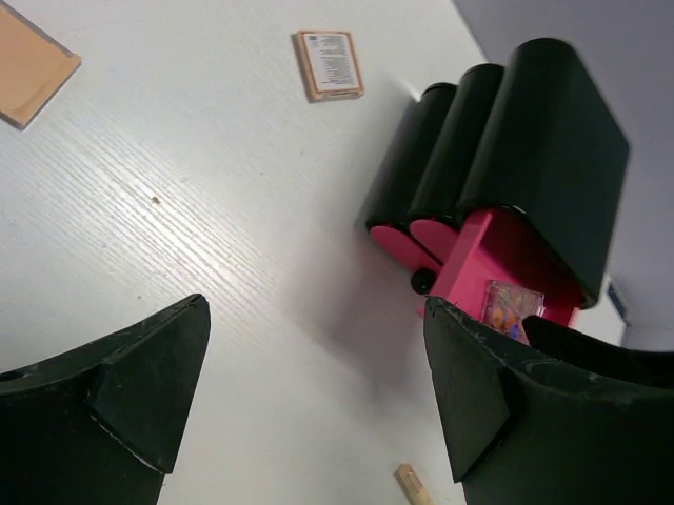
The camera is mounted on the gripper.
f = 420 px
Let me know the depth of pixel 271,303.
39.5 cm
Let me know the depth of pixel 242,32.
38.7 cm
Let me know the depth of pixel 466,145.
39.1 cm
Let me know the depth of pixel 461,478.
10.5 cm
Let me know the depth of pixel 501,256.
38.4 cm
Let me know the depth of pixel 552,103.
35.4 cm
